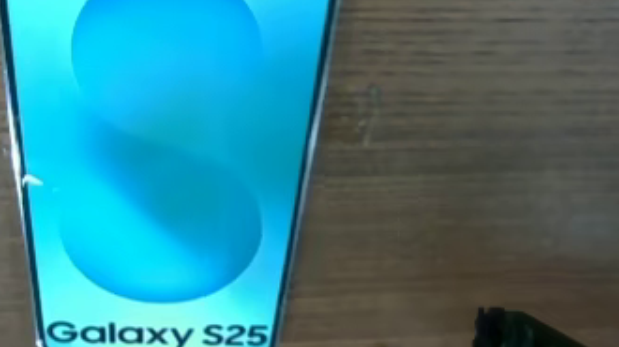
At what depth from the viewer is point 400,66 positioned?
5.99 inches

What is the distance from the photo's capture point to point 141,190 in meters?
0.15

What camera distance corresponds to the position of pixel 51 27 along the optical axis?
0.390ft

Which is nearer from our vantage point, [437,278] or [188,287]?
[188,287]

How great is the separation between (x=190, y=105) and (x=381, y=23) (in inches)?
1.92

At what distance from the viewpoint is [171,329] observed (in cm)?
17.6

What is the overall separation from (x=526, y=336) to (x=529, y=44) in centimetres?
8.5

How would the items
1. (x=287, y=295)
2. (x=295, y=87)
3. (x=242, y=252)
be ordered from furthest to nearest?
(x=287, y=295)
(x=242, y=252)
(x=295, y=87)

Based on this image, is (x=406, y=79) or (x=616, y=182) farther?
(x=616, y=182)

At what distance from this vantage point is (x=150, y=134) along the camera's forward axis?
0.14m

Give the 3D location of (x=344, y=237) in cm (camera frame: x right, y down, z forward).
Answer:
(0.9, 1.8, 18.0)

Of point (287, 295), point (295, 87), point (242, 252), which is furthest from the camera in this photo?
point (287, 295)

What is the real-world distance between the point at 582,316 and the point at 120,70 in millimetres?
173

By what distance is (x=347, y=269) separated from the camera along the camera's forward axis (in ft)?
0.61

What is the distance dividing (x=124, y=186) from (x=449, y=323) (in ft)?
0.39

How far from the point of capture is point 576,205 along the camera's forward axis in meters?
0.19

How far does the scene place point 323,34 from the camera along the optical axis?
0.13m

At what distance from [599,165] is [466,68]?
0.179 ft

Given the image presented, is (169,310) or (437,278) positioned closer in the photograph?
(169,310)

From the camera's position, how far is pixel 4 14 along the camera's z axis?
0.378 feet

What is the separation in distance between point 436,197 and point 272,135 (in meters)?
0.06

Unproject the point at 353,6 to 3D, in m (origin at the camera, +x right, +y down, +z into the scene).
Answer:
(0.010, -0.038, 0.140)

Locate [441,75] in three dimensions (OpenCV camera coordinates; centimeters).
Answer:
(3.2, -2.4, 15.6)
